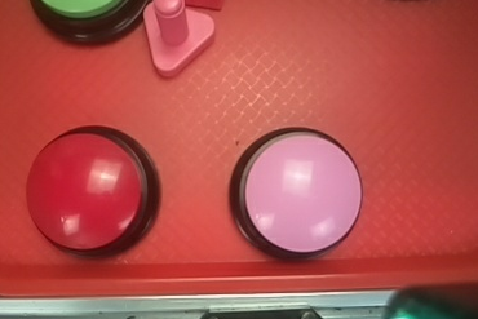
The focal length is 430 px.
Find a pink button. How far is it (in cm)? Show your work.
Pixel: (301, 193)
Edge pixels: (260, 151), (345, 235)
Size in pixels = sqrt((345 - 260)**2 + (235 - 151)**2) = 120 px
Physical size ~ 7.3 cm
Distance from the camera = focal length * physical size / size in pixels = 430 * 7.3 / 120 = 26.2 cm
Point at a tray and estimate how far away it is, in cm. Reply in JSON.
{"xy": [439, 145], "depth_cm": 29.4}
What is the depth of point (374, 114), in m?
0.294
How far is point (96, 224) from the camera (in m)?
0.256
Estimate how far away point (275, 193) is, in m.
0.258
